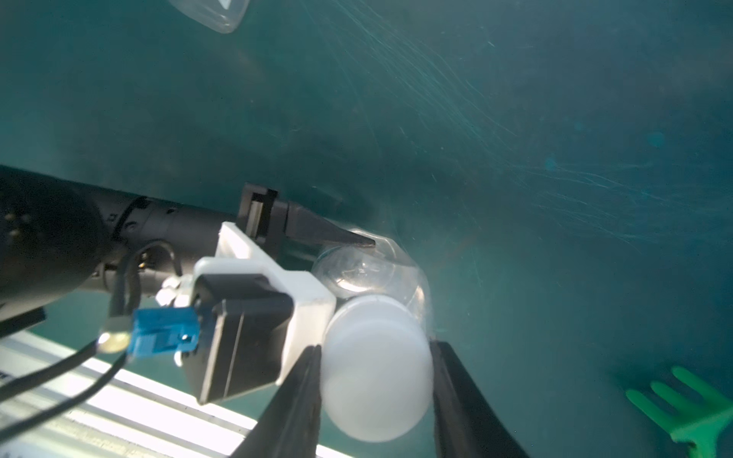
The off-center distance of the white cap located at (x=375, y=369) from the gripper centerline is 0.2 centimetres to the right.
